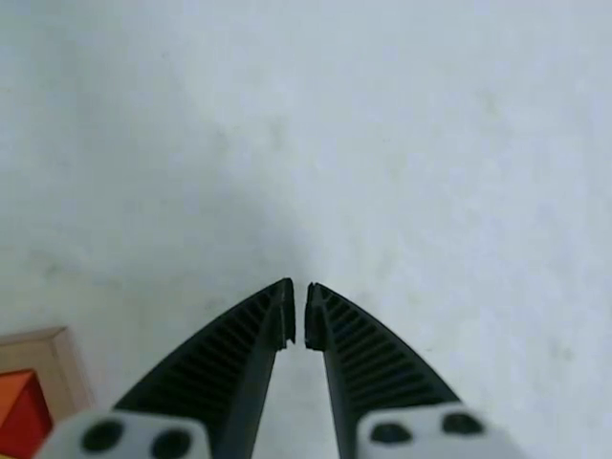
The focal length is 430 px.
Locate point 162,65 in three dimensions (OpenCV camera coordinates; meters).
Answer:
(-0.044, -0.046, 0.122)

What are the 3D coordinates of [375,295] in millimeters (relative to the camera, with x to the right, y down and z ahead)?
(18, 20, 133)

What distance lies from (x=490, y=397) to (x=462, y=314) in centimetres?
3.0

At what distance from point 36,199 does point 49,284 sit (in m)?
0.028

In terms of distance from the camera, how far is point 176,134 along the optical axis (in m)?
0.127

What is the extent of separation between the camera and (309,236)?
130 millimetres

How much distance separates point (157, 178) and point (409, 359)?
0.089m

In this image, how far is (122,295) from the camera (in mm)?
139

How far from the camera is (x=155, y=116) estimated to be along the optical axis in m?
0.126

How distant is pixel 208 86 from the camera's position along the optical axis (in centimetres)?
12.3

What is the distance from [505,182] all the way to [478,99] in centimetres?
2.4

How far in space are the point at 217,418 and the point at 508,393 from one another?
10.1 centimetres

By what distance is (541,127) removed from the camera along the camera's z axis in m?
0.119

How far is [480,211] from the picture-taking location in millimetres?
125

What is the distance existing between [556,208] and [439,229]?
0.033 metres

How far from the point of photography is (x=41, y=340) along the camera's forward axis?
138 millimetres

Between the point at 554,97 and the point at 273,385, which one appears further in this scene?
the point at 273,385

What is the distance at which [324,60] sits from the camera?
11.9 centimetres

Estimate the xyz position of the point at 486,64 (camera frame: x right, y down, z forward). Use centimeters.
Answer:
(4.6, -4.4, 11.6)
